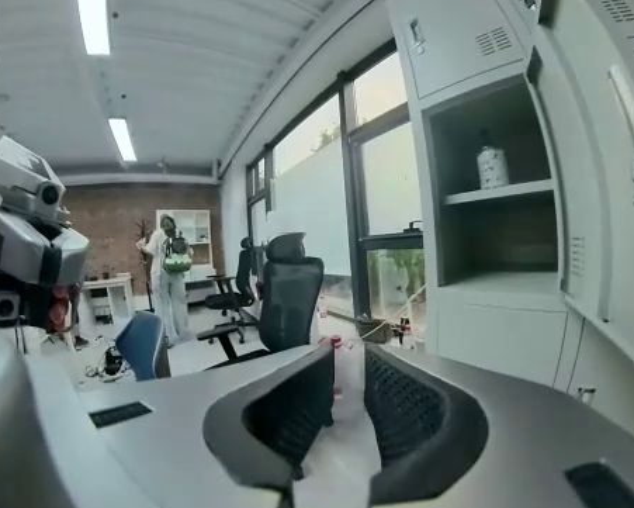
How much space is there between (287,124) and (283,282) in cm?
223.5

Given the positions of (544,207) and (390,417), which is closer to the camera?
(390,417)

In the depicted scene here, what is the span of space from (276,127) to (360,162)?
64.38 inches

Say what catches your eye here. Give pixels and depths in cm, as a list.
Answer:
- small container (494, 165): 36.5 cm

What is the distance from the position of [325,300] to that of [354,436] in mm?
1321

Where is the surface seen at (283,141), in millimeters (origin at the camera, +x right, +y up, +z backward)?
(-496, 1532, -2717)

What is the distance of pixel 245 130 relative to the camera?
2683mm

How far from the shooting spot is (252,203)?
11.742 feet

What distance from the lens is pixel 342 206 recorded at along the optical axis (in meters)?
1.806

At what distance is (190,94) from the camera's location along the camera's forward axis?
197.9cm

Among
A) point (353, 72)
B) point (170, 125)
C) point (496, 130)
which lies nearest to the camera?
point (496, 130)

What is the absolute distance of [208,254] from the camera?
4.129 meters

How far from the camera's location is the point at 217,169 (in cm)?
406.6

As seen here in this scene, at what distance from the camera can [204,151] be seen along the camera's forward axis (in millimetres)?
3487

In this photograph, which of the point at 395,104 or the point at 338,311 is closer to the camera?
the point at 395,104

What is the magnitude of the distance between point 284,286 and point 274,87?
2.016 meters

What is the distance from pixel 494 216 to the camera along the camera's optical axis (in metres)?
0.580

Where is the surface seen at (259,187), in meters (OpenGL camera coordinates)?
(-0.970, 1.081, -3.424)
